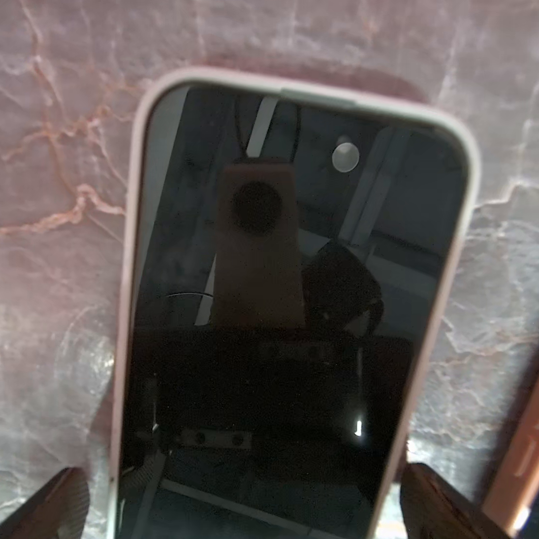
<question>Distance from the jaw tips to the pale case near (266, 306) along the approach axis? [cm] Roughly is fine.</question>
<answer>1</answer>
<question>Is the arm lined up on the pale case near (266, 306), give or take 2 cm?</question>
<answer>no</answer>
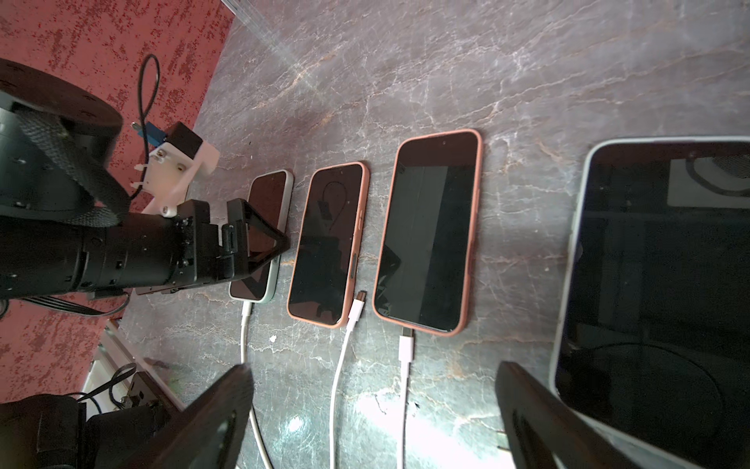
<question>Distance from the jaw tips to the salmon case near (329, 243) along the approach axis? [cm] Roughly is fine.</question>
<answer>17</answer>
